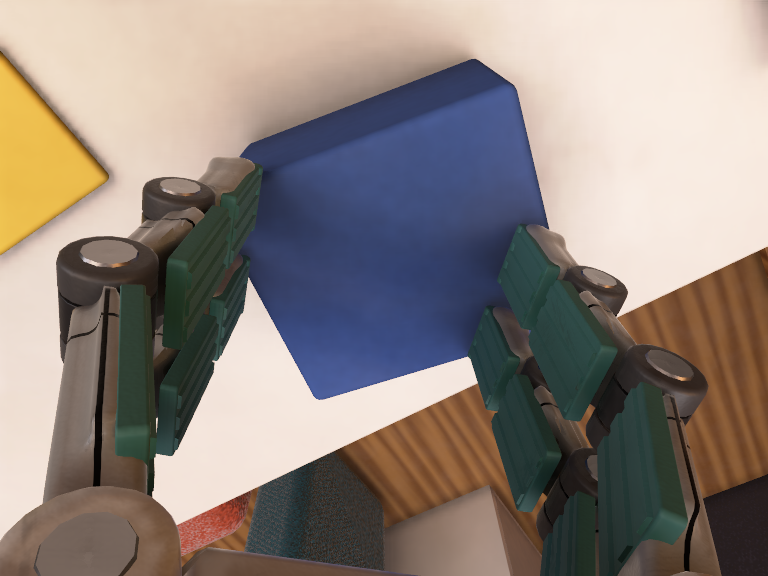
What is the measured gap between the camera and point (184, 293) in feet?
0.318

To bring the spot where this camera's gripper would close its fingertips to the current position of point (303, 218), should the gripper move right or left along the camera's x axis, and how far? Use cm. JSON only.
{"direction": "left", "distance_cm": 2.1}

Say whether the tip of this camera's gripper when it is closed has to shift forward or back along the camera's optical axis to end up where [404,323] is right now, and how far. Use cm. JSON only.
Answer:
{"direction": "forward", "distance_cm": 2.5}

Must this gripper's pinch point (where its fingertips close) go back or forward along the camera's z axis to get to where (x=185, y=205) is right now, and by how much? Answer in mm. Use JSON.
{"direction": "back", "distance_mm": 35}

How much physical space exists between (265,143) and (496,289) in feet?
0.308

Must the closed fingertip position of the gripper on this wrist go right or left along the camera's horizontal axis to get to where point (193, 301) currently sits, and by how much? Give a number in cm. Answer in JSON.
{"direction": "left", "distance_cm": 3.3}

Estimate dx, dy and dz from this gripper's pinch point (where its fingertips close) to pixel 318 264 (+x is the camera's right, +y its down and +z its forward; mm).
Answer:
(-17, -9, 14)

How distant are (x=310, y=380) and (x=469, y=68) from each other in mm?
114

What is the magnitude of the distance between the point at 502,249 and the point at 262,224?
0.070 meters

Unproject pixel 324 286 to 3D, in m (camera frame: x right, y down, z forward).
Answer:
(-0.018, 0.000, 0.167)

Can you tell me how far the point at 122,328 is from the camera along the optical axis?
0.075 metres

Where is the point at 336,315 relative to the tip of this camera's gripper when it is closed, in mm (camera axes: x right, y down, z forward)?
(-13, 7, 23)

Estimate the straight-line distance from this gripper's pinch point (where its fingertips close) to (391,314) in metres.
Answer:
0.025

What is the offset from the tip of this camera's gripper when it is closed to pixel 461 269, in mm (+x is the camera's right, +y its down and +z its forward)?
(26, -8, 16)

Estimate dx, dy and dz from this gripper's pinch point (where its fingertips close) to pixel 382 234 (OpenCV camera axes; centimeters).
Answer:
(0.2, -1.8, 1.0)

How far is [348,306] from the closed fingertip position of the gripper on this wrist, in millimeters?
24

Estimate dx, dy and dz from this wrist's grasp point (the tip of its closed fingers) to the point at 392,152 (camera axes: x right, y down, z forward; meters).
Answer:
(0.005, -0.039, -0.001)

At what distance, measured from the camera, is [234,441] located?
0.276m

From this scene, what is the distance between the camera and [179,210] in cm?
11.4

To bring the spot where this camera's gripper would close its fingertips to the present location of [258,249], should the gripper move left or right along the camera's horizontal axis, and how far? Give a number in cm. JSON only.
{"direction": "left", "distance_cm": 3.4}
